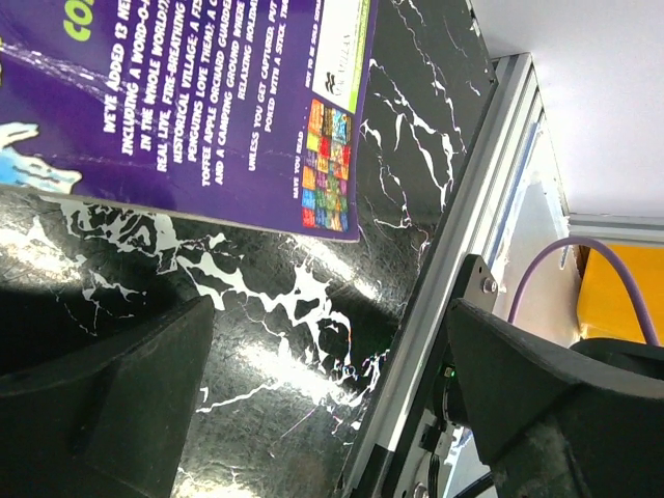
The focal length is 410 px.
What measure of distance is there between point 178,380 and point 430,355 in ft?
0.749

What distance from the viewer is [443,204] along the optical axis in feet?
0.981

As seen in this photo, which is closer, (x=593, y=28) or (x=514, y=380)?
(x=514, y=380)

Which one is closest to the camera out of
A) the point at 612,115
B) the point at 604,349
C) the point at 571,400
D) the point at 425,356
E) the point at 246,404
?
the point at 571,400

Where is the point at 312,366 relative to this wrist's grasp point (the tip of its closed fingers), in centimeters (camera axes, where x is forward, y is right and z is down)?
(6.3, -0.9, 4.1)

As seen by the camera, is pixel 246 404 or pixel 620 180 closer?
pixel 246 404

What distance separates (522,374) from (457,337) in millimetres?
47

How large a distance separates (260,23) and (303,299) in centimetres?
12.1

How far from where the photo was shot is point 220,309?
16.6 centimetres

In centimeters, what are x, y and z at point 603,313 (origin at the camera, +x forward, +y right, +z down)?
(63.4, 42.7, 9.7)

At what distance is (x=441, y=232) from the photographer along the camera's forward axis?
33.0 cm

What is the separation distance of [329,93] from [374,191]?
0.262 ft

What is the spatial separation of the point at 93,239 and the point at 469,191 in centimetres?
29.6

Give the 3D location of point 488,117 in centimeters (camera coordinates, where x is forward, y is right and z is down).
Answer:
(37.2, 14.3, -12.5)

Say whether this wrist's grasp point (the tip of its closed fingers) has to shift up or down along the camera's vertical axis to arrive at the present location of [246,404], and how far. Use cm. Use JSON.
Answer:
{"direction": "down", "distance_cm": 4.9}

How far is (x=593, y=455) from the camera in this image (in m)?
0.066

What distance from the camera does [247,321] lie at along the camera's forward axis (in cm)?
17.7

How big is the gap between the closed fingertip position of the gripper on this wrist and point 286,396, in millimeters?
77

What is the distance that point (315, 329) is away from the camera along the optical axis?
21.1 centimetres

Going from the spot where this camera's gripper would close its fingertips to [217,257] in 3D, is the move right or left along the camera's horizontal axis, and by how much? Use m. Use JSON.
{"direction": "left", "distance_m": 0.045}

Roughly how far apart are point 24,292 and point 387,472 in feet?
0.826

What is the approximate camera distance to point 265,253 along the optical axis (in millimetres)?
180

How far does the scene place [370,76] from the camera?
8.65 inches

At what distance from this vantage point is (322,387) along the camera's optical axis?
0.724 ft

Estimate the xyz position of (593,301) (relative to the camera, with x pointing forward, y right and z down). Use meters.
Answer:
(0.647, 0.421, 0.079)

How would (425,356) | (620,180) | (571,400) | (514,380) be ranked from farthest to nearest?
(620,180)
(425,356)
(514,380)
(571,400)

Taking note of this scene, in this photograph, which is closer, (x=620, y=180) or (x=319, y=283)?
(x=319, y=283)
